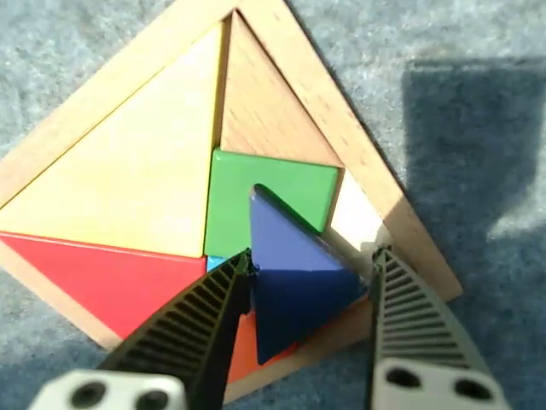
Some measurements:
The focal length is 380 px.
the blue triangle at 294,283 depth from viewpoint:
11.6 cm
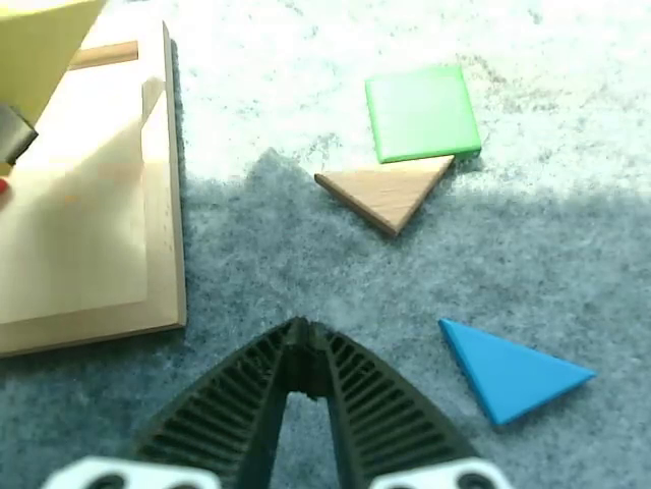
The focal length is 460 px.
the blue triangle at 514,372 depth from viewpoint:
13.8 cm
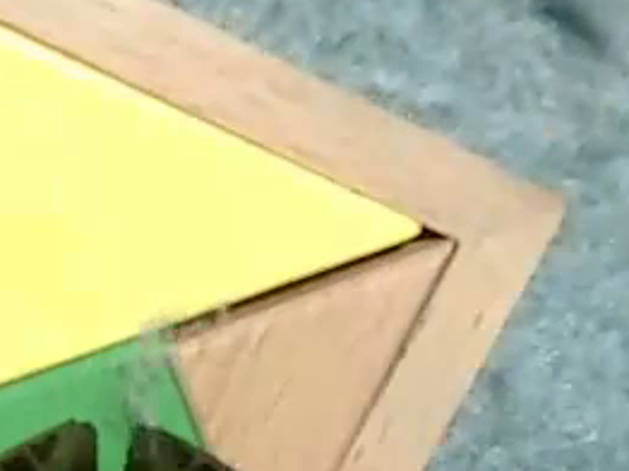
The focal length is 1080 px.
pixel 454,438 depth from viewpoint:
14.0 cm
